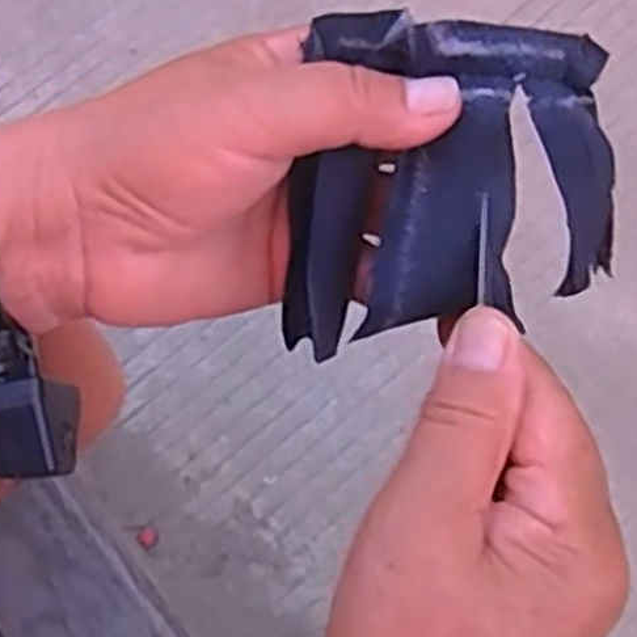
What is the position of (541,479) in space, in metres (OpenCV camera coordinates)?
(0.059, 0.042, 0.266)

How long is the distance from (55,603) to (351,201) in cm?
56.7

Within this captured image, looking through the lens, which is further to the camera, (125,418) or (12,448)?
(125,418)

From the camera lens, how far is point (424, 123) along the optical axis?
28.5 cm

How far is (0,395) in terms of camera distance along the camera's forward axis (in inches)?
11.86

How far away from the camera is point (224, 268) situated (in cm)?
31.9

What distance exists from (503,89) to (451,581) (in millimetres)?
137

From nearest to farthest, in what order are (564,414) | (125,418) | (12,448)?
(564,414), (12,448), (125,418)

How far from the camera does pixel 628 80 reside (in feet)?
3.243

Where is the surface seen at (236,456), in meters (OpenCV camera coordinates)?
(-0.074, 0.124, 0.917)

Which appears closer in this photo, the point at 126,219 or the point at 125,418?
the point at 126,219

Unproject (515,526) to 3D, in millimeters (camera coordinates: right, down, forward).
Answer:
(50, 53, 259)

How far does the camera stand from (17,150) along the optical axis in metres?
0.288

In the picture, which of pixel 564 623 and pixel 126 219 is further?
pixel 126 219

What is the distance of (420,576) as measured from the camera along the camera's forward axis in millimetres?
250

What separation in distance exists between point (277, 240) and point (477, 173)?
0.246ft

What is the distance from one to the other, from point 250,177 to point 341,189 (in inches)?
1.37

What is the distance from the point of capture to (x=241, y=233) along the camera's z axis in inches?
12.61

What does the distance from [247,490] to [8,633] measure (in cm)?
23.8

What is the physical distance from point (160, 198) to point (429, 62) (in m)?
0.087

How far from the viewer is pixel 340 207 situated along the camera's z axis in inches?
12.01

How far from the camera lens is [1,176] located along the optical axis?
0.286m

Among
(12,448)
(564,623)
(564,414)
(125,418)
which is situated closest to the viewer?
(564,623)
